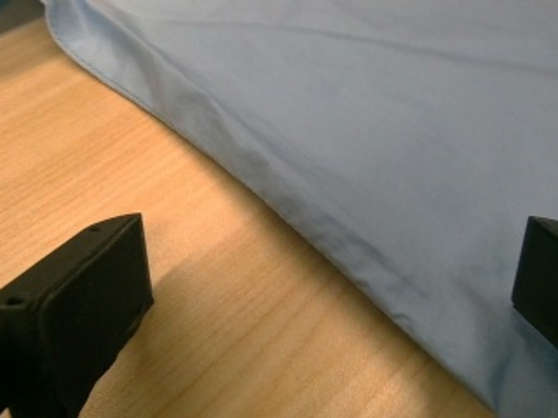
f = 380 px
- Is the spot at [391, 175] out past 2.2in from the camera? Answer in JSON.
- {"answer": true}
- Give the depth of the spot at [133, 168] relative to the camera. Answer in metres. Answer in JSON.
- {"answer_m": 0.144}
